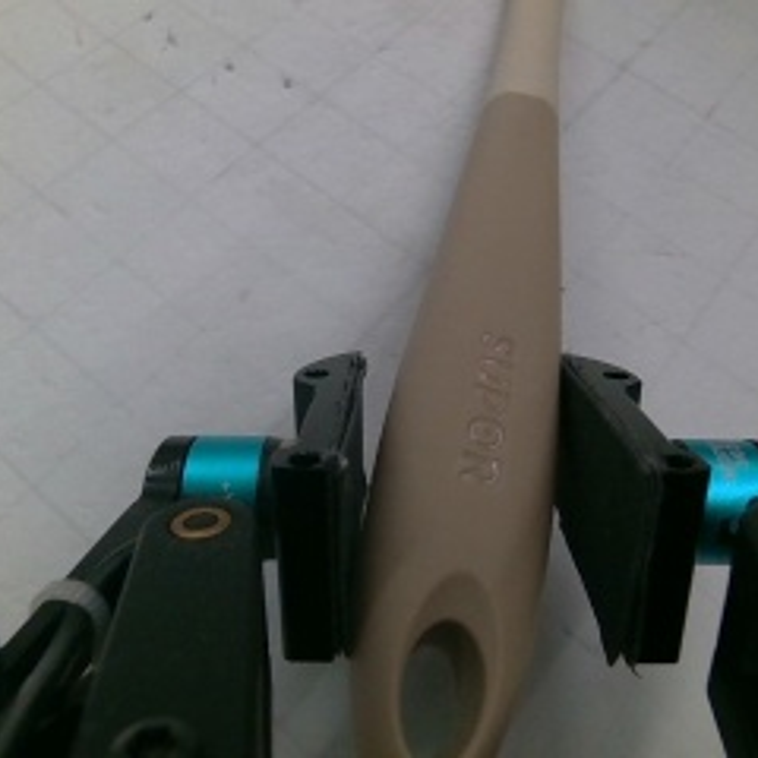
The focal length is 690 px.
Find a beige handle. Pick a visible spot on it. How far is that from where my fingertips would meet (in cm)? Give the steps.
Where the fingertips would meet: pixel (453, 424), depth ~ 11.4 cm
Beige handle: pixel (462, 478), depth ~ 8.5 cm
Ahead = object depth - fingertip depth = 8.5 - 11.4 = -2.9 cm
Right of the fingertips ~ -0.1 cm
Down from the fingertips ~ 0.5 cm
Distance = sqrt(ahead**2 + right**2 + down**2) = sqrt((-2.9)**2 + (-0.1)**2 + 0.5**2) = 2.9 cm
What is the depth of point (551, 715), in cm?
10.7
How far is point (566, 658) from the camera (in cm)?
11.0
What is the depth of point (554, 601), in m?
0.114
